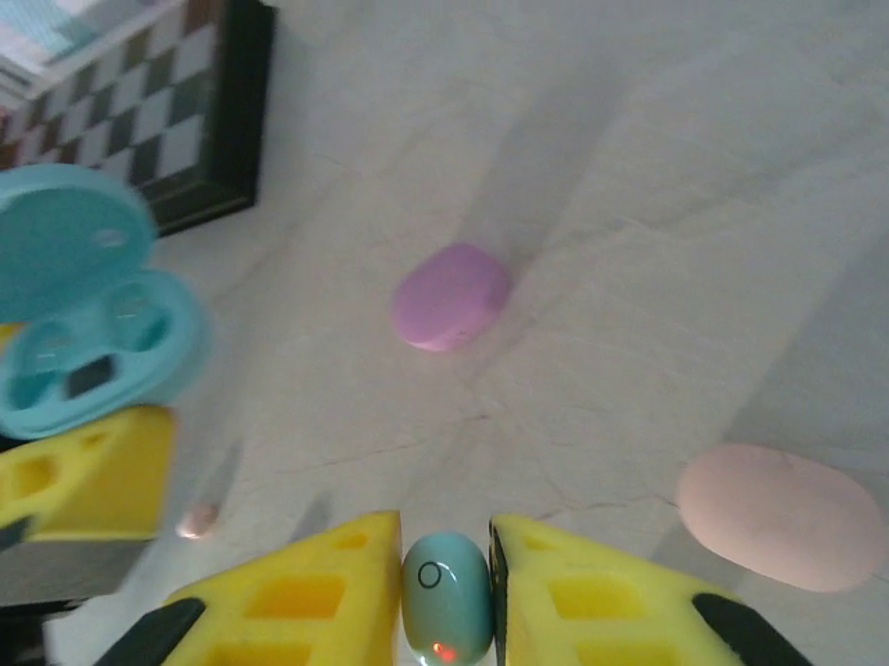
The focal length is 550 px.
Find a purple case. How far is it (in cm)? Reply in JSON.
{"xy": [450, 296], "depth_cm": 26.0}
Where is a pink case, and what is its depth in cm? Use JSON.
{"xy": [782, 515], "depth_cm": 17.5}
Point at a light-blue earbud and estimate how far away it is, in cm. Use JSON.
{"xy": [446, 600], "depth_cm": 8.2}
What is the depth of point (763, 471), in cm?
18.1
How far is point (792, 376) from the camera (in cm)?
20.6
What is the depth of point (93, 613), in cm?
37.5
